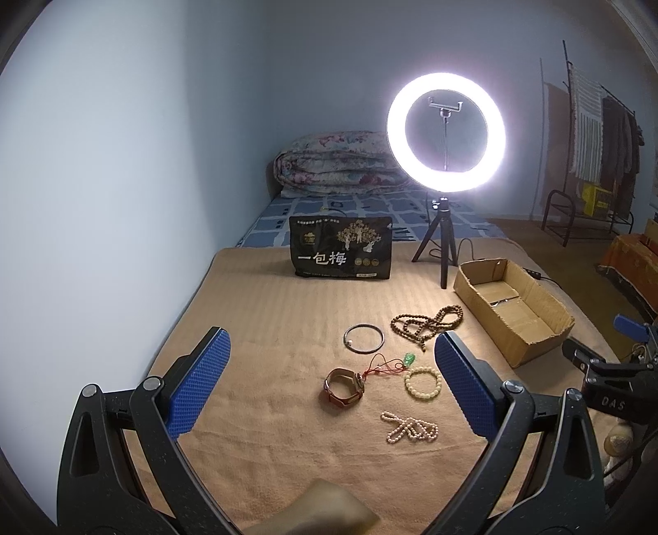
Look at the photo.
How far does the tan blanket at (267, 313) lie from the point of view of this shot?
about 49.4 centimetres
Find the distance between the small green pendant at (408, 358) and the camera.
about 37.3 centimetres
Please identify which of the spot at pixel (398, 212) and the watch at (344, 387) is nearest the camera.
the watch at (344, 387)
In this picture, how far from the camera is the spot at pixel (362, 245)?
about 56.6 centimetres
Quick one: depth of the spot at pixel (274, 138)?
about 132.8 centimetres
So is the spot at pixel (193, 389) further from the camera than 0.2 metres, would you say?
no
